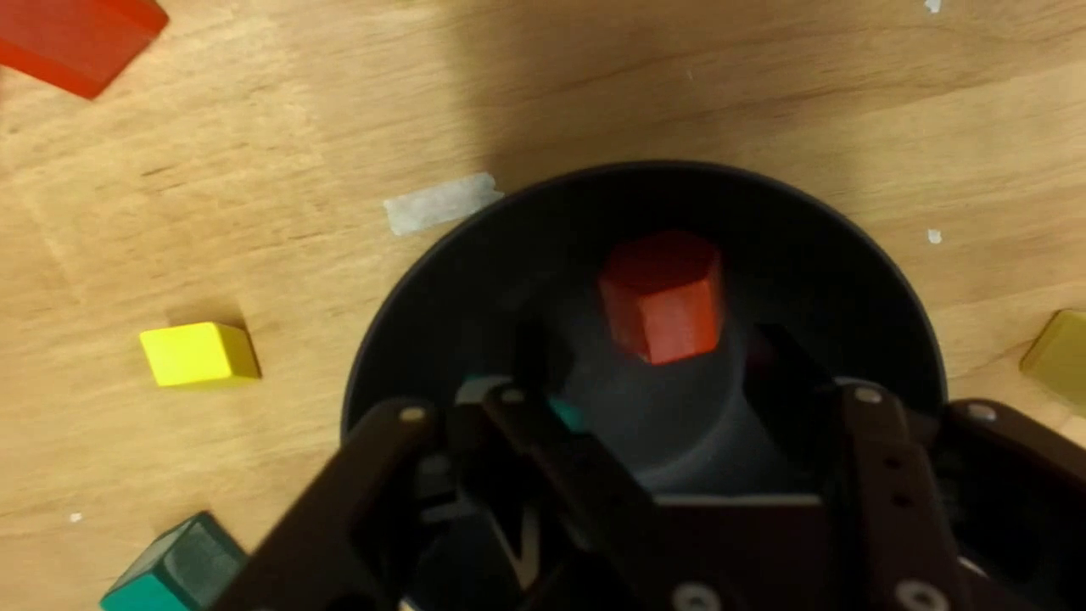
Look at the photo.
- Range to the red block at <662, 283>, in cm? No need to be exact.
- I'd estimate 18 cm.
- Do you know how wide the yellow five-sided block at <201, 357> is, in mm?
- 23 mm
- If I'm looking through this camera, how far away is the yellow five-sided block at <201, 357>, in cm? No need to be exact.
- 22 cm or so.
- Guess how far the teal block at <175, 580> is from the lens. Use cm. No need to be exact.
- That's 23 cm.
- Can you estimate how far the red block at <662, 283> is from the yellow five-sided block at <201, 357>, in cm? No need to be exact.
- They're about 16 cm apart.
